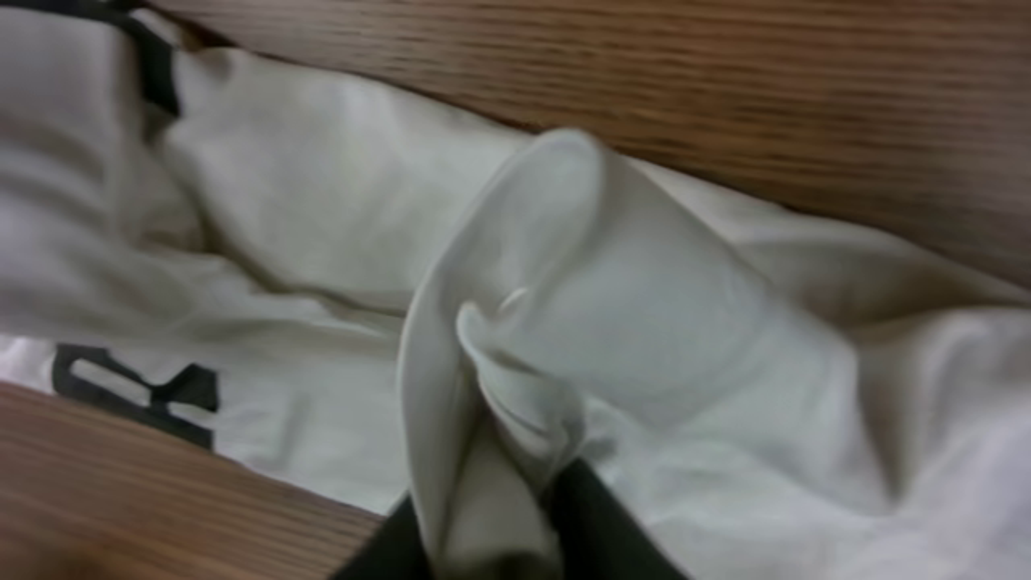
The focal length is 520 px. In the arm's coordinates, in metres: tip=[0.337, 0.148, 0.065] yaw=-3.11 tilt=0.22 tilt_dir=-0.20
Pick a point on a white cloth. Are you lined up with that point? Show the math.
White cloth: pixel (688, 335)
Going straight down, the gripper lands at: (565, 310)
Offset right in the image ≈ 0.032 m
Offset up in the image ≈ 0.016 m (measured parallel to the ground, though from here the point appears below the landing spot)
Image right, in the arm's axes = (cos(yaw), sin(yaw)) = (cos(-3.11), sin(-3.11)) = (-1.000, -0.032)
Image up, in the arm's axes = (-sin(yaw), cos(yaw)) = (0.032, -1.000)
Move = offset right × image right + offset up × image up = 0.032 × (-1.000, -0.032) + 0.016 × (0.032, -1.000) = (-0.031, -0.017) m
New position = tip + move = (0.337, 0.148) + (-0.031, -0.017) = (0.306, 0.131) m
Length of the move = √((-0.031)² + (-0.017)²) = 0.035 m
Lined up (within 0.02 m)? 0.035 ≥ 0.02, so no
